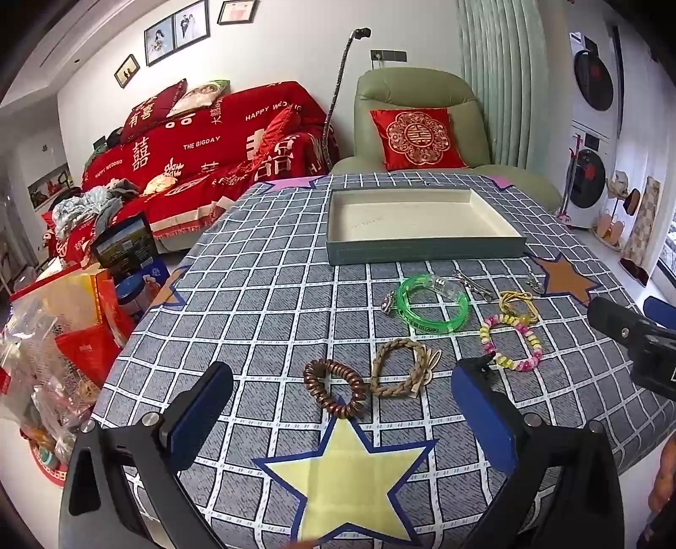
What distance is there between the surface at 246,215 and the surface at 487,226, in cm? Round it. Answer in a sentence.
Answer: Measured in 3D, the distance from the surface at 246,215 to the surface at 487,226 is 47 centimetres.
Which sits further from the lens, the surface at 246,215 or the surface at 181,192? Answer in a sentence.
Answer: Of the surface at 181,192 and the surface at 246,215, the one sitting further away is the surface at 181,192.
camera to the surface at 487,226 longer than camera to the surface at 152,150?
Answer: No
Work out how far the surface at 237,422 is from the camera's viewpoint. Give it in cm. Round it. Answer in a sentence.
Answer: The picture puts the surface at 237,422 at a depth of 18 centimetres.
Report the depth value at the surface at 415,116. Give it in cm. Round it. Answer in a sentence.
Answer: The depth of the surface at 415,116 is 105 centimetres.
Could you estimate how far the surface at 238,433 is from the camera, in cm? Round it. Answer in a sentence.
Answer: The surface at 238,433 appears at a camera distance of 18 centimetres.
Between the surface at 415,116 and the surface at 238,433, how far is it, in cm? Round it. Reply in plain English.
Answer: Straight-line distance, the surface at 238,433 to the surface at 415,116: 139 centimetres.
